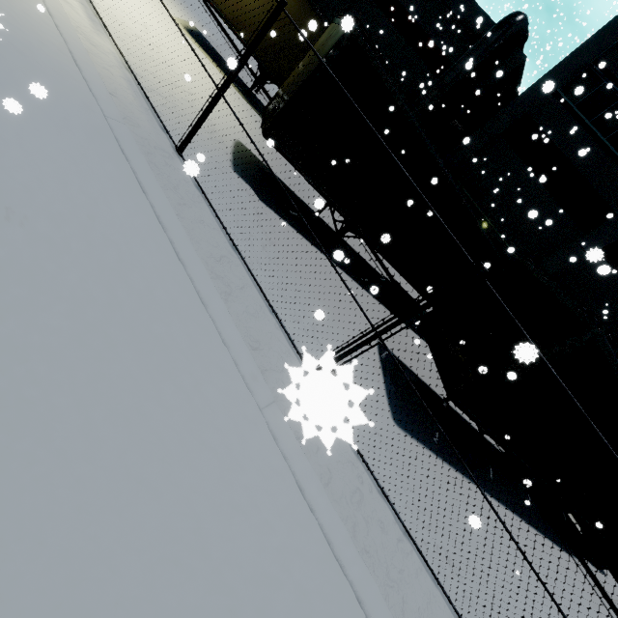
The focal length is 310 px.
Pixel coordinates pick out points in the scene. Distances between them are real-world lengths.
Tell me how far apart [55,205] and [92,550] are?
321 centimetres

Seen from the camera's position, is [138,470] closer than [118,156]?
Yes

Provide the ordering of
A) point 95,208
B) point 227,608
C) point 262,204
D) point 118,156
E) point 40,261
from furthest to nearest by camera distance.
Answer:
point 262,204 → point 118,156 → point 95,208 → point 40,261 → point 227,608

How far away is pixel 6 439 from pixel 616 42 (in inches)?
983

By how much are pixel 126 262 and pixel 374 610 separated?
4773 millimetres

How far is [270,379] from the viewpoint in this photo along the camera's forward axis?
4.50m

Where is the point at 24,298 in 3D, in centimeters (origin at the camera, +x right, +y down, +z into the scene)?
(-236, -8, 257)

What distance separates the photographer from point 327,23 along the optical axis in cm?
1155

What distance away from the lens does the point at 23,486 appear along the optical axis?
6.50ft

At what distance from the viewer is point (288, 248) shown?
25.8ft

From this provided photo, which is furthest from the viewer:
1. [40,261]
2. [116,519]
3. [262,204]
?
[262,204]

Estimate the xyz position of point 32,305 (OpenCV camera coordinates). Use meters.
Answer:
(-2.31, -0.03, 2.58)

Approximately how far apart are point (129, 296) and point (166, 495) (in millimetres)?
1994

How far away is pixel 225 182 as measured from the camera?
7004mm

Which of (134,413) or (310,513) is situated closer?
(134,413)

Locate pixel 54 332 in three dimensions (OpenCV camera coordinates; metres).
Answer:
(-2.14, 0.20, 2.60)

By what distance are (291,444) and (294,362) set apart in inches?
60.2

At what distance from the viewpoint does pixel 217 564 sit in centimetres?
255

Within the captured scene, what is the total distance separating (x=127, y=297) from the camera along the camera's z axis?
331 cm

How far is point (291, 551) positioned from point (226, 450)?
1187 millimetres

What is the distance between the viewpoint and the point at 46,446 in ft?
7.14

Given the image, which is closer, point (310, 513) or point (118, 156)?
point (310, 513)

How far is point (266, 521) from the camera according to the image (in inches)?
121
